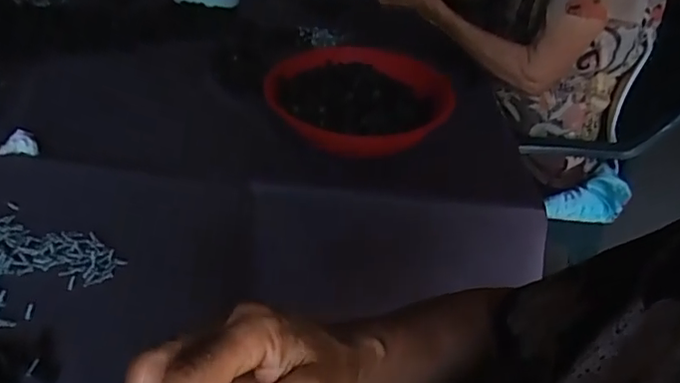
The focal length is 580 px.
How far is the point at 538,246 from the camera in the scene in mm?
718

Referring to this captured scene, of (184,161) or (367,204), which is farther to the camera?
(184,161)

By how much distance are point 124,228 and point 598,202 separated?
77.5cm

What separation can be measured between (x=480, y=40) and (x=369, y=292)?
0.449 meters

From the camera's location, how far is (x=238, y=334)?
0.846 ft

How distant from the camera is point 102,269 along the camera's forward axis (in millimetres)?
533

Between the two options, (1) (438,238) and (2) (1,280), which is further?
(1) (438,238)

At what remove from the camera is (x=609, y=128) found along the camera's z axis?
3.077ft

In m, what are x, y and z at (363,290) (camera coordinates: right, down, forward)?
(0.028, 0.120, 0.701)

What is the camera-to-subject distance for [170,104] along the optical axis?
1000mm

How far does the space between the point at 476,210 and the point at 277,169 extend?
40.7 cm

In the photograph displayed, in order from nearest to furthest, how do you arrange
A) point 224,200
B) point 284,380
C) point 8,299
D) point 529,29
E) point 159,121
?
point 284,380
point 8,299
point 224,200
point 529,29
point 159,121

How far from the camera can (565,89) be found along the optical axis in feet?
2.962

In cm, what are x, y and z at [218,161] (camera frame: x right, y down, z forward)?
(-21.4, -5.4, 101.9)

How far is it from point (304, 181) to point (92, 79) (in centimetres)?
42.3

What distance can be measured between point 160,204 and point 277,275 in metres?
0.159

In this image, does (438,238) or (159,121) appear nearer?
(438,238)

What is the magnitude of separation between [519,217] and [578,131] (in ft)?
0.963

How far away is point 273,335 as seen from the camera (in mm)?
267

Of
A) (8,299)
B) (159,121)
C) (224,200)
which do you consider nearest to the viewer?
(8,299)

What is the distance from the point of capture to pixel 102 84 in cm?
102.7

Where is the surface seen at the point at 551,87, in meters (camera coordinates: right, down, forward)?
(0.335, -0.165, 0.906)

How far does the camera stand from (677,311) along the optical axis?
25.7cm
